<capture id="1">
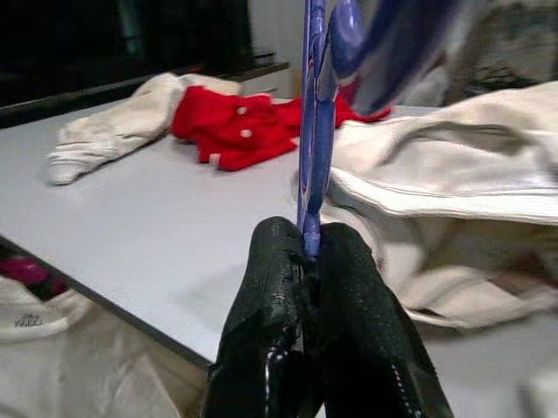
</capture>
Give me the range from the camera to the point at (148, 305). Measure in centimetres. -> 27.6
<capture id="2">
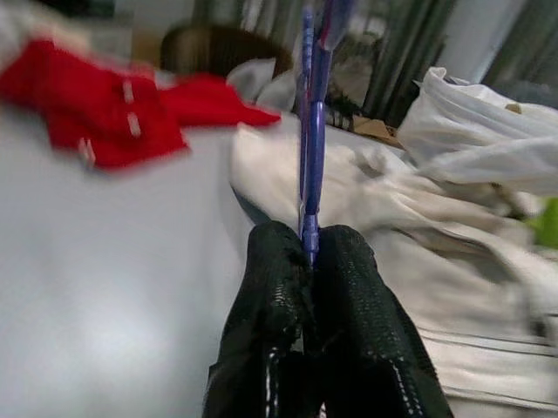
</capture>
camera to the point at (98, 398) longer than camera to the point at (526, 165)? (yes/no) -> No
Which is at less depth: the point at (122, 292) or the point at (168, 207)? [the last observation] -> point at (122, 292)
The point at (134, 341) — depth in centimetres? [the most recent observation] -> 21.8
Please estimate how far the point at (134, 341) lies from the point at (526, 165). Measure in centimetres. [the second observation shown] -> 28.9
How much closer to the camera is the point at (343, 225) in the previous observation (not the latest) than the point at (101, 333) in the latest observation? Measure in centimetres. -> 13.2
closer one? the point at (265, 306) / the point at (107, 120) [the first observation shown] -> point at (265, 306)
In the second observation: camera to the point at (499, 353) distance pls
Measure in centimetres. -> 20.7
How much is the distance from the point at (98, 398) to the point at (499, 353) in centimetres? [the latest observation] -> 22.7
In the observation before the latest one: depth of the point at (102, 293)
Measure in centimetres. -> 29.2
